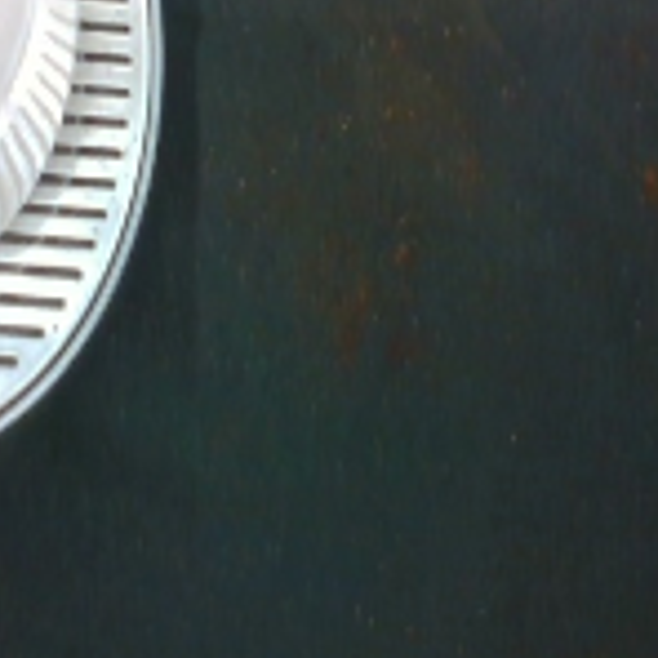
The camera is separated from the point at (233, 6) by 325 mm.
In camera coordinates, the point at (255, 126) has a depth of 323 mm.
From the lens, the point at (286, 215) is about 323 mm away.
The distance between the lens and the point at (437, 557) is 321 mm.
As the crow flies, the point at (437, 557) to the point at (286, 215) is 81 mm.
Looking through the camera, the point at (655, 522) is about 325 mm away.
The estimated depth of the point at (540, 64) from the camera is 329 mm.
